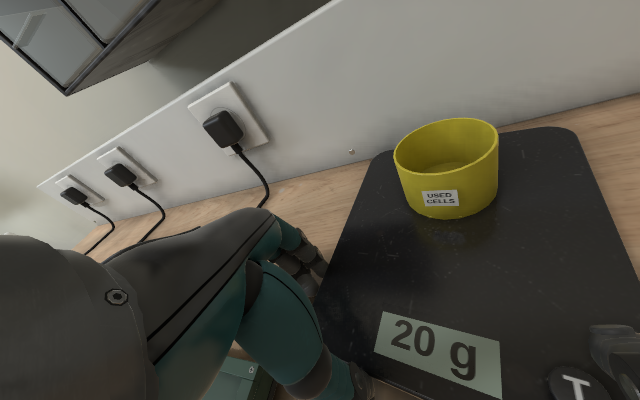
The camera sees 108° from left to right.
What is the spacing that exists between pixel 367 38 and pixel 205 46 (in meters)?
0.316

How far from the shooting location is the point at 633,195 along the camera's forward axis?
150 millimetres

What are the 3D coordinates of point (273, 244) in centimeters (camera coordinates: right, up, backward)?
(-2.3, -2.2, -11.6)

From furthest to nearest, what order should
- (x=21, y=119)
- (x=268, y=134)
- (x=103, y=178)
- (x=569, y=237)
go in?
(x=21, y=119) → (x=103, y=178) → (x=268, y=134) → (x=569, y=237)

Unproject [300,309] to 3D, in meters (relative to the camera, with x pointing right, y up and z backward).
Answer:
(-0.007, -0.042, -0.088)

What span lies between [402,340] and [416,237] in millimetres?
73

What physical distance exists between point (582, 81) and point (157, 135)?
1.689 ft

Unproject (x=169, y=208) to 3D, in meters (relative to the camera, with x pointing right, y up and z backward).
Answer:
(-0.346, -0.020, -0.534)

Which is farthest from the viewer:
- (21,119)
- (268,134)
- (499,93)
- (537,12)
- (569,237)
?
(21,119)

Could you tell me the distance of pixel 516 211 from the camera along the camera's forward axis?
0.518 ft

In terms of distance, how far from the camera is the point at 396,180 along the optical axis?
0.765 ft

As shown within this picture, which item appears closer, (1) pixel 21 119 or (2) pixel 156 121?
(2) pixel 156 121

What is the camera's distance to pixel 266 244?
0.109 m

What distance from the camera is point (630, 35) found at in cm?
17.5

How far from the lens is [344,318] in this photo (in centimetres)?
16.0

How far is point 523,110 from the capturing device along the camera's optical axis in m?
0.227

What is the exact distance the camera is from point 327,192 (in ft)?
0.994

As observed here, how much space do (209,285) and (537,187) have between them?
0.211 meters

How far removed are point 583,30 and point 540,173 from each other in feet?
0.391

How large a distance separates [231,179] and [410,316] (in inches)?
13.93

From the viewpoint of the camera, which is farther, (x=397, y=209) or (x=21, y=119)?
(x=21, y=119)

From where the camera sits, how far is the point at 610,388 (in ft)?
0.304

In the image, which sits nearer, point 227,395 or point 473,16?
point 227,395
